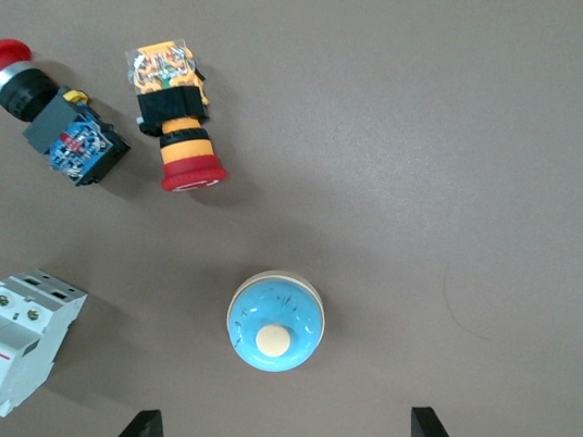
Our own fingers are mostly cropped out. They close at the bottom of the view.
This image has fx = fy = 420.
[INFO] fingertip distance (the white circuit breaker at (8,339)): 0.166m.
